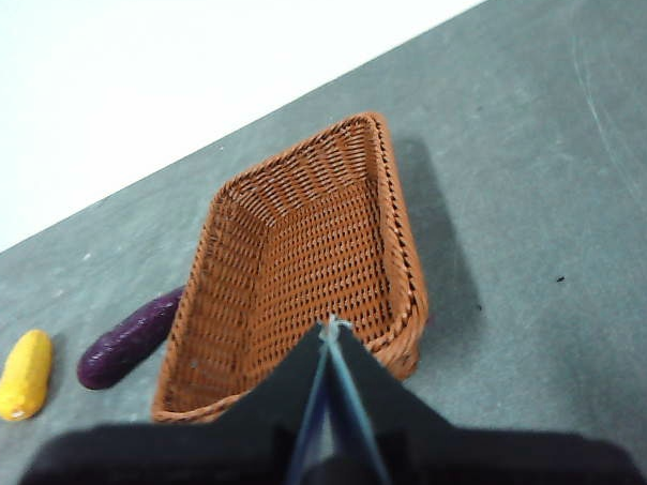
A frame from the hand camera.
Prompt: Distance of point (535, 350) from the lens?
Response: about 280 mm

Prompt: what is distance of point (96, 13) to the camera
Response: about 678 mm

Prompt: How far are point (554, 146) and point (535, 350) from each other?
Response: about 190 mm

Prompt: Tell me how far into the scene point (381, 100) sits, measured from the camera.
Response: about 606 mm

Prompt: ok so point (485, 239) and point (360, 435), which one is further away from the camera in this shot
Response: point (485, 239)

